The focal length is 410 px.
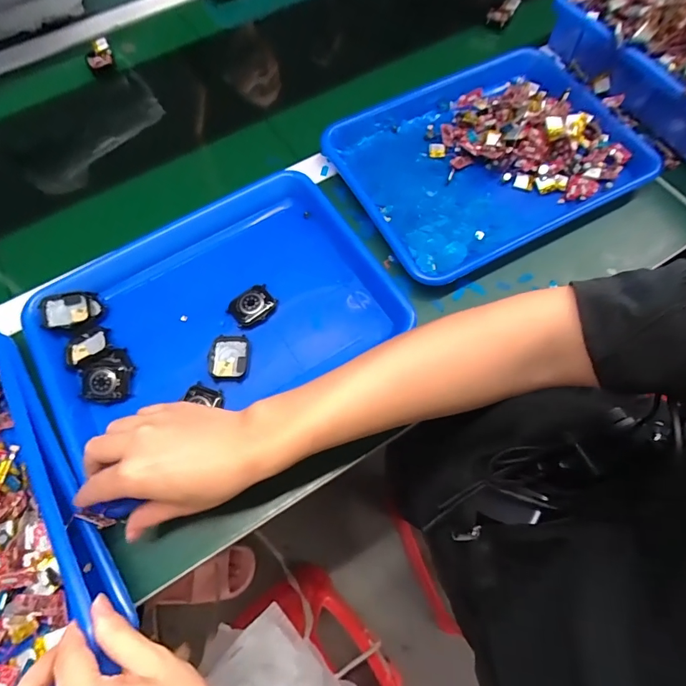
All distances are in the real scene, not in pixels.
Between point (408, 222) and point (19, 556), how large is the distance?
1.499ft

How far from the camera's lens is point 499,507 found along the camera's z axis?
1.447 feet

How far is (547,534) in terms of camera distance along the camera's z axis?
0.378m

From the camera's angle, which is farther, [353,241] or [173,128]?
[173,128]

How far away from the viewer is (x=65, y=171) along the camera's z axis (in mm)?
735

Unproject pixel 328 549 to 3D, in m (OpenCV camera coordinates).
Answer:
(-0.034, 0.502, 1.002)

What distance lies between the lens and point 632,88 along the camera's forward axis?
1.666ft

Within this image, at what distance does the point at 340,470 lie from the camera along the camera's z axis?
0.371 metres

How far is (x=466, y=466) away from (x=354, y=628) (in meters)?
0.549

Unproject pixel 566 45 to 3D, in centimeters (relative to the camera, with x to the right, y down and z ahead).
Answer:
(29.5, -39.3, 54.4)

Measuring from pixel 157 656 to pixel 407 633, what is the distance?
829 mm

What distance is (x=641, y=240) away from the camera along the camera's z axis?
45.6 centimetres

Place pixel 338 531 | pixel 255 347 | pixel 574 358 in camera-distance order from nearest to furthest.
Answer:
pixel 574 358, pixel 255 347, pixel 338 531

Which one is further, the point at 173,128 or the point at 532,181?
the point at 173,128

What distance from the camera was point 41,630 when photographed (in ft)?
0.962

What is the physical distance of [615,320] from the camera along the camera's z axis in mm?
261

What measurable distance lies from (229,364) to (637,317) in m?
0.331

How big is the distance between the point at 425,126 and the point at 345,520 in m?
0.878

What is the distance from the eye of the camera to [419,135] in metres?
0.525

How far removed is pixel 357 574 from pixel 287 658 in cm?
49.1

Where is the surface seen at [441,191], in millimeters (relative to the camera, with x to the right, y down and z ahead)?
(116, -178, 485)

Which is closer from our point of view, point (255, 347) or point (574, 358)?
point (574, 358)

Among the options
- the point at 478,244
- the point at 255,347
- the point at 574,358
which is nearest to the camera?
the point at 574,358
